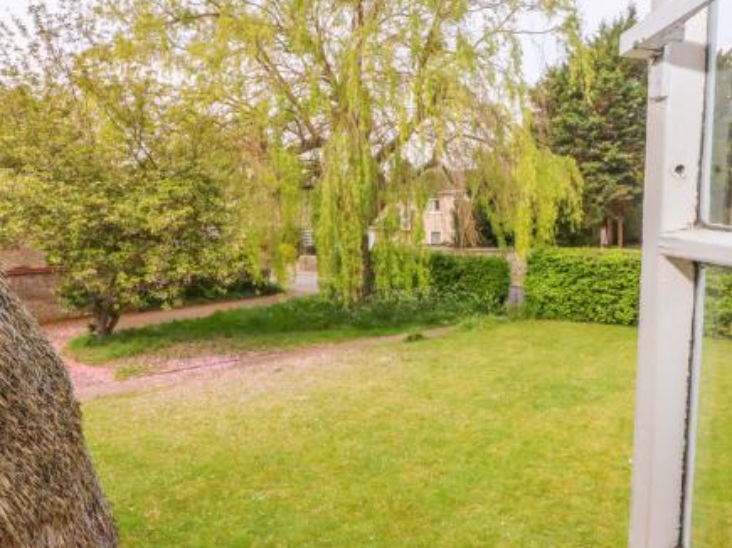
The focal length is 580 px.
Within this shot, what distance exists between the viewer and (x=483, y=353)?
853 centimetres

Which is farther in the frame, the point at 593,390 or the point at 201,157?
the point at 201,157

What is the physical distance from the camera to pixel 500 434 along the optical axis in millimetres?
5352

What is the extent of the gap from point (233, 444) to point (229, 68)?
5785 mm

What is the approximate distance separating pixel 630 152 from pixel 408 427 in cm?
1617

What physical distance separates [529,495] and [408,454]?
121cm

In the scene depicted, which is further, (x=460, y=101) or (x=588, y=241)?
(x=588, y=241)

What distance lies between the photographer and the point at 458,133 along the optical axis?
9275mm

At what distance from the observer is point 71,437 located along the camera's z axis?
6.98 feet

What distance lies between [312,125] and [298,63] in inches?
38.0

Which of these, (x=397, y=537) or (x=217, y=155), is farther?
(x=217, y=155)

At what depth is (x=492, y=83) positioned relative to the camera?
8936 mm

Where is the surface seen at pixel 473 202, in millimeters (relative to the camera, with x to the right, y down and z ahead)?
(1915, -1254, 10083)

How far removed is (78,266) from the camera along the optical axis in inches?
347

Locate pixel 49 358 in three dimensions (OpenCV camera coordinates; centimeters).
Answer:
(-109, 30, 215)

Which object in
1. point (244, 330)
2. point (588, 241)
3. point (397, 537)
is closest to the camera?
point (397, 537)

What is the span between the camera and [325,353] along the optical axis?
8963 millimetres

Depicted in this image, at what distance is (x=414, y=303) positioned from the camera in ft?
39.2

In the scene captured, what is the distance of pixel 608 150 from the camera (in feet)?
60.3

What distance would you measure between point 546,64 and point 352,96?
10.8ft

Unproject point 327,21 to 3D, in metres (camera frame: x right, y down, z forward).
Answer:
(-0.56, -3.89, 9.11)

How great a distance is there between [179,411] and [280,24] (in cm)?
594

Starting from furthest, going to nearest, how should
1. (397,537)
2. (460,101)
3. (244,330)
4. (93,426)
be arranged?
(244,330) → (460,101) → (93,426) → (397,537)
